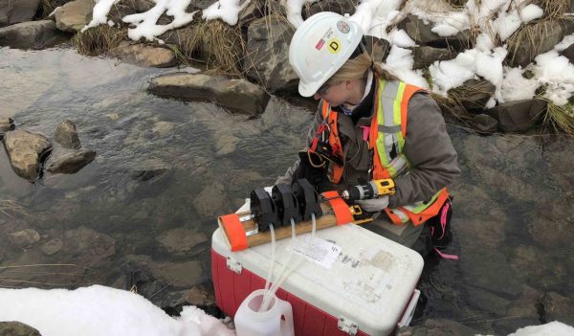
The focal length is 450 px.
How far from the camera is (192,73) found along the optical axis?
6512mm

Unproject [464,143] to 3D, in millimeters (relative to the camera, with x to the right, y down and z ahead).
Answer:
(2038, -286, 5113)

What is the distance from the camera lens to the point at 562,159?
4852 millimetres

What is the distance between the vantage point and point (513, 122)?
206 inches

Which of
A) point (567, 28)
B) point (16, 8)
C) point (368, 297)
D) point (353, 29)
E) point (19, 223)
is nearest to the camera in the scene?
point (368, 297)

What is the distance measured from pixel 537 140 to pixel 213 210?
12.3ft

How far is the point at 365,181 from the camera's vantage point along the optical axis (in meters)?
3.34

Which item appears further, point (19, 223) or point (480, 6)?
point (480, 6)

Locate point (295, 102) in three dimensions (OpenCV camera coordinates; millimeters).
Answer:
(109, -874, 5984)

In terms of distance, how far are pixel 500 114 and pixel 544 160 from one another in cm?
75

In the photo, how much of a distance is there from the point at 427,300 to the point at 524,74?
12.1 ft

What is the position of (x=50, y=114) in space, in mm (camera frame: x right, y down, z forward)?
(-3080, -697, 5793)

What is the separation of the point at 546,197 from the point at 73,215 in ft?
15.2

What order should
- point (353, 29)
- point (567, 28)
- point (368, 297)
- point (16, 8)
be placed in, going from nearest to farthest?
point (368, 297) → point (353, 29) → point (567, 28) → point (16, 8)

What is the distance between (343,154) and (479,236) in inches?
67.3

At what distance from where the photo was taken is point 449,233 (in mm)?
4008

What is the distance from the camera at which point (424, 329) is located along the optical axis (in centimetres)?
229

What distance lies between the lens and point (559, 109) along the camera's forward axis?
205 inches

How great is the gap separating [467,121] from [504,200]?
1.34 m

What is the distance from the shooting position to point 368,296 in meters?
2.30

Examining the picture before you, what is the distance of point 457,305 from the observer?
3484 mm

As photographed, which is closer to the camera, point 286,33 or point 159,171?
point 159,171

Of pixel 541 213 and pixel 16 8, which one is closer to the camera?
pixel 541 213
